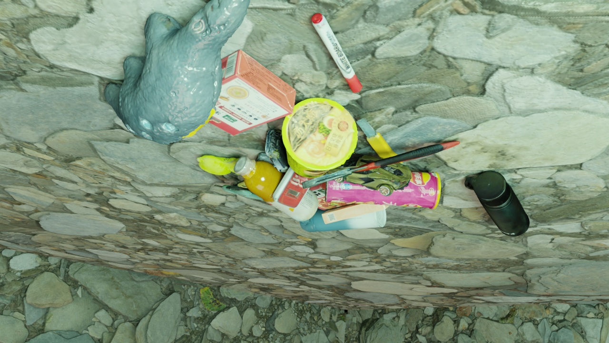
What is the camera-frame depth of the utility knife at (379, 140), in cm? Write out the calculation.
Opposite edges: (359, 119), (389, 157)
Physical span parallel to the image plane ≈ 8.4 cm
Apparent span = √((389 − 359)² + (157 − 119)²) = 48 px
Focal length ≈ 440 px
Distance = focal length × physical span ÷ apparent span = 440 × 8.4 ÷ 48 = 77.0 cm
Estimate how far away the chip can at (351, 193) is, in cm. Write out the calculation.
Opposite edges: (325, 184), (441, 191)
Physical span parallel to the image plane ≈ 22.1 cm
Apparent span = √((441 − 325)² + (191 − 184)²) = 116 px
Distance = focal length × physical span ÷ apparent span = 440 × 22.1 ÷ 116 = 83.8 cm
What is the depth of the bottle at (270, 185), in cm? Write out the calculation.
Opposite edges: (237, 160), (317, 210)
Physical span parallel to the image plane ≈ 18.1 cm
Apparent span = √((317 − 237)² + (210 − 160)²) = 94 px
Distance = focal length × physical span ÷ apparent span = 440 × 18.1 ÷ 94 = 84.7 cm
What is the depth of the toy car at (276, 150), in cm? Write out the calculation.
Opposite edges: (270, 129), (281, 172)
Physical span parallel to the image plane ≈ 8.0 cm
Apparent span = √((281 − 270)² + (172 − 129)²) = 44 px
Distance = focal length × physical span ÷ apparent span = 440 × 8.0 ÷ 44 = 80.0 cm
